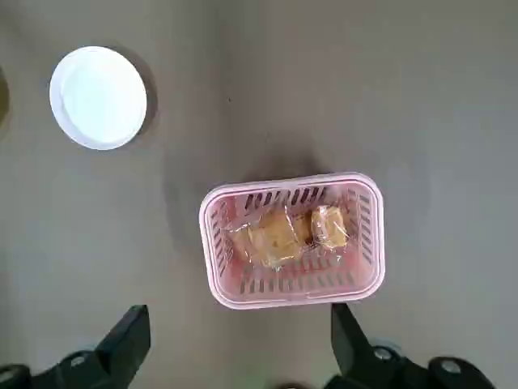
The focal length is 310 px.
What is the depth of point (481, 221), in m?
0.60
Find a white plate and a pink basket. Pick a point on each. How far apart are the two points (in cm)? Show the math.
White plate: at (98, 89), depth: about 58.8 cm
Pink basket: at (320, 279), depth: about 49.9 cm
Difference across the image: about 52.3 cm
Depth difference = 58.8 - 49.9 = 8.9 cm
Straight-line distance = sqrt(difference across the image^2 + depth difference^2) = sqrt(52.3^2 + 8.9^2) = 53.1 cm
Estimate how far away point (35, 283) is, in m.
0.68
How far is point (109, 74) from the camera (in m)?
0.58
